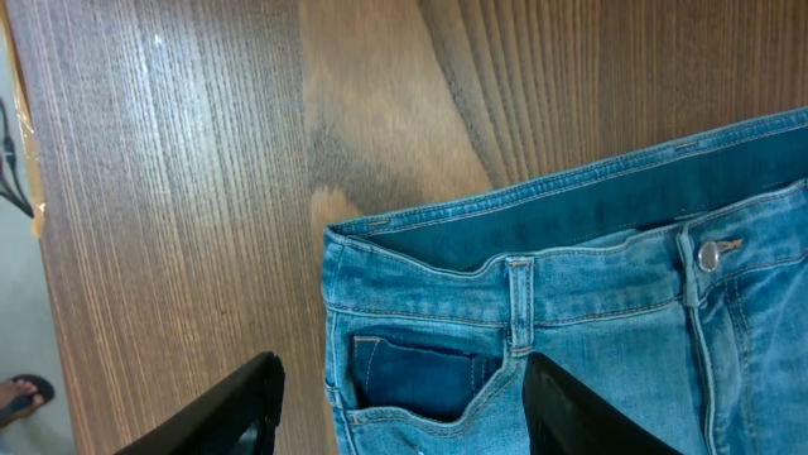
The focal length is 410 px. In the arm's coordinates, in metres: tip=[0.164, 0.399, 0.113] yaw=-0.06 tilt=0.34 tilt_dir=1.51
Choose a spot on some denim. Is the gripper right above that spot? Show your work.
Denim: pixel (548, 266)
Spot straight below the gripper: (402, 271)
Error right in the picture ≈ 0.073 m
Error up in the picture ≈ 0.003 m
Picture right, in the arm's axes = (cos(yaw), sin(yaw)) = (cos(-0.06), sin(-0.06)) = (0.998, -0.060)
Picture up, in the arm's axes = (-sin(yaw), cos(yaw)) = (0.060, 0.998)
Move = error right × picture right + error up × picture up = 0.073 × (0.998, -0.060) + 0.003 × (0.060, 0.998) = (0.073, -0.001) m
Goal = tip + move = (0.164, 0.399) + (0.073, -0.001) = (0.237, 0.398) m
Length of the move = √(0.073² + (-0.001)²) = 0.073 m
Lined up (within 0.02 m)? 0.073 ≥ 0.02, so no
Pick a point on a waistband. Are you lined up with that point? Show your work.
Waistband: pixel (711, 187)
Spot straight below the gripper: (402, 271)
Error right in the picture ≈ 0.160 m
Error up in the picture ≈ 0.044 m
Picture right, in the arm's axes = (cos(yaw), sin(yaw)) = (cos(-0.06), sin(-0.06)) = (0.998, -0.060)
Picture up, in the arm's axes = (-sin(yaw), cos(yaw)) = (0.060, 0.998)
Move = error right × picture right + error up × picture up = 0.160 × (0.998, -0.060) + 0.044 × (0.060, 0.998) = (0.162, 0.034) m
Goal = tip + move = (0.164, 0.399) + (0.162, 0.034) = (0.326, 0.433) m
Length of the move = √(0.162² + 0.034²) = 0.166 m
Lined up (within 0.02 m)? 0.166 ≥ 0.02, so no
